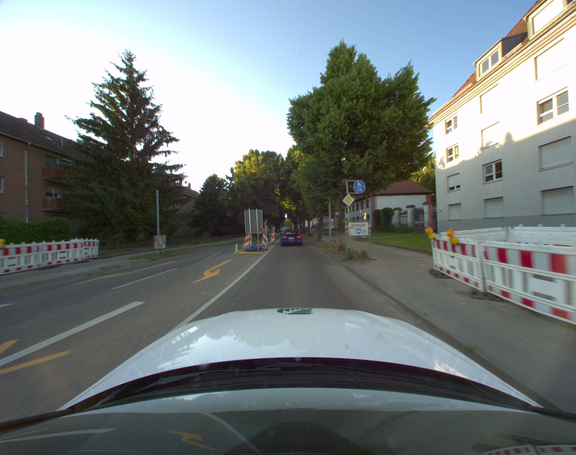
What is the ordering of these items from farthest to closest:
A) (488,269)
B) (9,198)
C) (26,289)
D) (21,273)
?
(9,198) > (21,273) > (26,289) > (488,269)

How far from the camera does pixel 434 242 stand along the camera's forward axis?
6099 millimetres

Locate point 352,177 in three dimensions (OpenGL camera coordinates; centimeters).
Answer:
(294, 233, -1046)

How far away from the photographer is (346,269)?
773cm

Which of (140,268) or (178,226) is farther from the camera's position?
(178,226)

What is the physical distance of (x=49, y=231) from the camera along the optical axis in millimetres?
14780

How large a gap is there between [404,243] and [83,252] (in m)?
17.9

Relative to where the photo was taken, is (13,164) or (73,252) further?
(13,164)

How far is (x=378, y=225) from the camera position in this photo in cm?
3715

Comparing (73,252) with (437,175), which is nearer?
(73,252)

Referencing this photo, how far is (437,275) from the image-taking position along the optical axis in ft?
18.8

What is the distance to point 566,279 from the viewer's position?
2.81m

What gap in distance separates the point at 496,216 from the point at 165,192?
29.8 metres

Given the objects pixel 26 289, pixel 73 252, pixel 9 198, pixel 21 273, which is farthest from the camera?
pixel 9 198

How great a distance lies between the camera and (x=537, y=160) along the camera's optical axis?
522 inches

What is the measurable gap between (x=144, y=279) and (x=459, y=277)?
8.64 meters

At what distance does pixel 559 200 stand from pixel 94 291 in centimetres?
2170

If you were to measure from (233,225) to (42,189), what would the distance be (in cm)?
2628

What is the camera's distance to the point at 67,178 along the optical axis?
1930 centimetres

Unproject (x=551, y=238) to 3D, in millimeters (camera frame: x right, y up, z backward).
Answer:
(6677, -298, -5547)

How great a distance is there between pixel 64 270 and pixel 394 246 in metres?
15.7

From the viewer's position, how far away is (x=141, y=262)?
10.8m

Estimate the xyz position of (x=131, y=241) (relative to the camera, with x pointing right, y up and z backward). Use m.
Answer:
(-14.13, -1.30, -18.92)
